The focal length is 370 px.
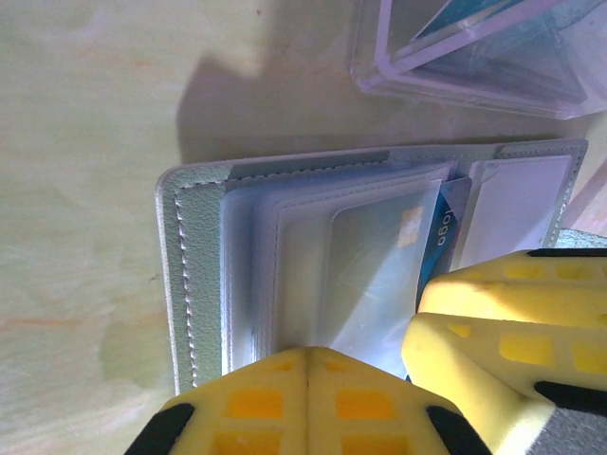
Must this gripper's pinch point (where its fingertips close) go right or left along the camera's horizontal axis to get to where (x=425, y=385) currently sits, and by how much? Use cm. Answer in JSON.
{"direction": "right", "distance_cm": 3.0}

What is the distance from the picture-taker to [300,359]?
0.269 ft

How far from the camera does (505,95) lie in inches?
4.53

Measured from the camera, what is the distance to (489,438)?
7.4 centimetres

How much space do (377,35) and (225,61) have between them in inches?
1.45

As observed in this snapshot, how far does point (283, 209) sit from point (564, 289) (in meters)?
0.079

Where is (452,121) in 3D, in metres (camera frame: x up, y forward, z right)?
(0.031, 0.108, 0.043)

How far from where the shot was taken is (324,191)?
78 mm

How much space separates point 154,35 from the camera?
6.2cm

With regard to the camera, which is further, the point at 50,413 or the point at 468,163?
the point at 468,163

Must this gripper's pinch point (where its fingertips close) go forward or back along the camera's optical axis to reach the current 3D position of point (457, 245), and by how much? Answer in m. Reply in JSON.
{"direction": "forward", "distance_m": 0.027}

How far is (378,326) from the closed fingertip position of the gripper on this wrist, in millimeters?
24

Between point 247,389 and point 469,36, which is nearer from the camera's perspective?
point 247,389

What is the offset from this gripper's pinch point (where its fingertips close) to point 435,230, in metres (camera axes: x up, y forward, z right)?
(0.029, 0.014, 0.038)

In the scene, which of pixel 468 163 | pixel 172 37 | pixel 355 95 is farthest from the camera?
pixel 468 163

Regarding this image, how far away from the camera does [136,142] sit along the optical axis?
66mm

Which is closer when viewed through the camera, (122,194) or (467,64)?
(122,194)

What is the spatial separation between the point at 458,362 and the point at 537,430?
0.019 metres

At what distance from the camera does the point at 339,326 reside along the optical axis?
0.096 meters

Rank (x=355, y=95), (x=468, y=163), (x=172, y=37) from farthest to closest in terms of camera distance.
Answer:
(x=468, y=163)
(x=355, y=95)
(x=172, y=37)

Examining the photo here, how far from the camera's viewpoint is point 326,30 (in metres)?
0.077

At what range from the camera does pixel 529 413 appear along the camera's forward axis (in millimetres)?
66

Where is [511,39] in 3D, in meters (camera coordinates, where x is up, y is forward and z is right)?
(0.055, 0.107, 0.060)

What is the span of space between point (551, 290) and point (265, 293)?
77 mm

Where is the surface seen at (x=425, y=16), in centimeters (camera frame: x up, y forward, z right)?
(5.0, 8.8, 2.9)
